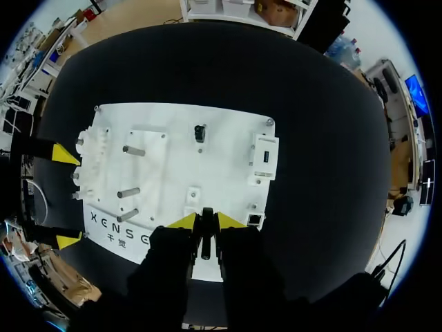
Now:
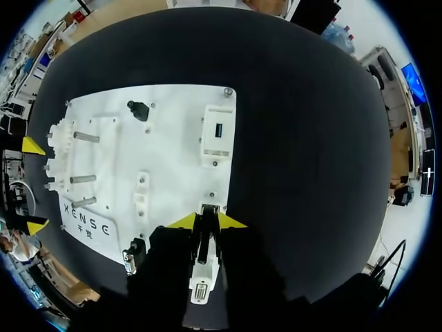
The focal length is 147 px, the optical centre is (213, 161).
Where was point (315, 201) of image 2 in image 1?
[327, 210]
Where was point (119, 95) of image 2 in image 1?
[164, 110]
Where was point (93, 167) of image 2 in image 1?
[137, 180]
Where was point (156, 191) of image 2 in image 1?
[206, 204]
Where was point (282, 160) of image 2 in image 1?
[305, 179]
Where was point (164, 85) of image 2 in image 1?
[213, 108]
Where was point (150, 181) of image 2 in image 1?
[200, 195]
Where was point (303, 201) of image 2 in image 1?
[319, 211]
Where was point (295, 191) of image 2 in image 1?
[313, 202]
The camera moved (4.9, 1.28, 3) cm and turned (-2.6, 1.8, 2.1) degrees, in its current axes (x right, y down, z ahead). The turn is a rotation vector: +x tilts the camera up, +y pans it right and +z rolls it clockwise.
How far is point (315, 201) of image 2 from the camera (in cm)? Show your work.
In image 1: (327, 210)
Lens distortion: too large to triangulate
Depth by eye: about 14.8 cm
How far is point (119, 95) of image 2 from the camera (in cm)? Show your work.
In image 1: (164, 110)
Lens distortion: too large to triangulate
Depth by eye: about 15.1 cm
